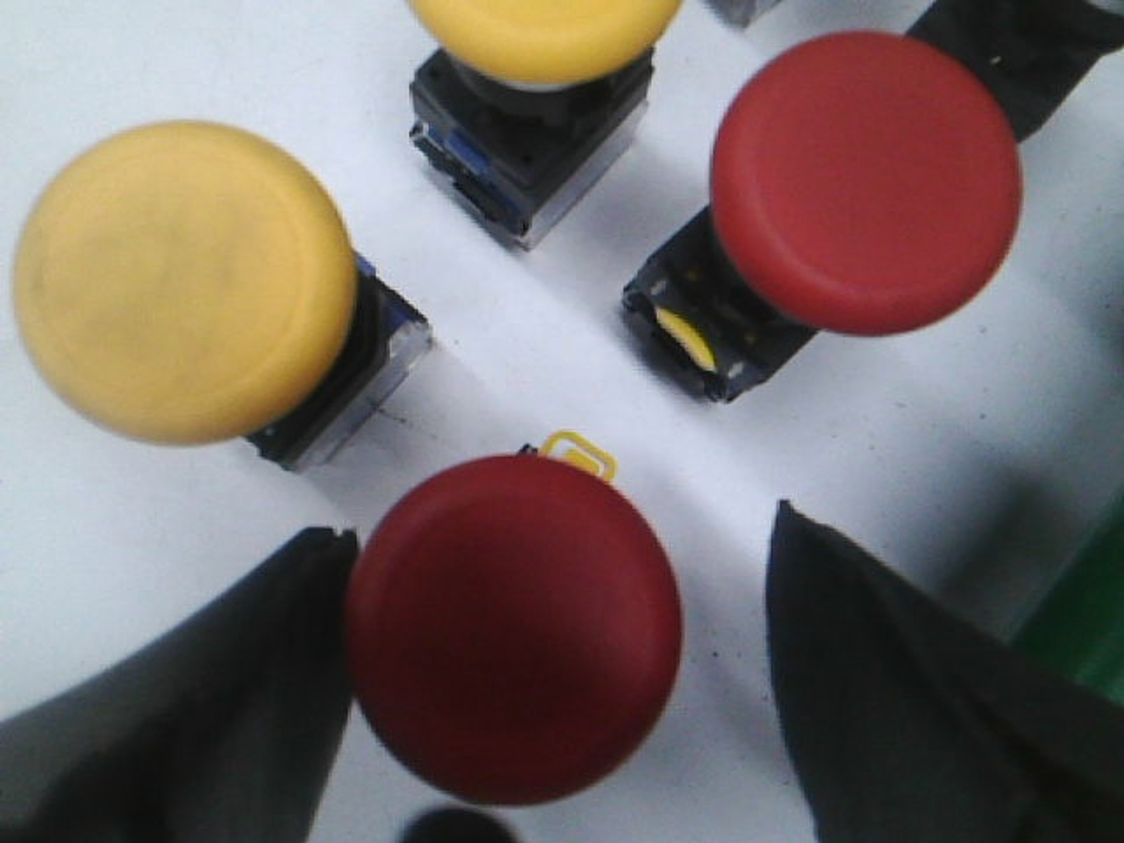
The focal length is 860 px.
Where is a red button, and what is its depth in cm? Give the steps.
Position in the image: (868, 183)
Edge pixels: (712, 183), (1019, 183)
Span in the image = 1019 − 712 = 307 px
True span ≈ 3.8 cm
Depth = focal length × true span ÷ span in the image = 860 × 3.8 ÷ 307 = 10.6 cm
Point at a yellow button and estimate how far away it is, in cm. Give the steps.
Position in the image: (185, 262)
Edge pixels: (14, 282), (355, 282)
Span in the image = 355 − 14 = 341 px
True span ≈ 3.7 cm
Depth = focal length × true span ÷ span in the image = 860 × 3.7 ÷ 341 = 9.3 cm
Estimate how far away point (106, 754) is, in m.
0.062
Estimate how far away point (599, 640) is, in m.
0.097
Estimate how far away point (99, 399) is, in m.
0.097
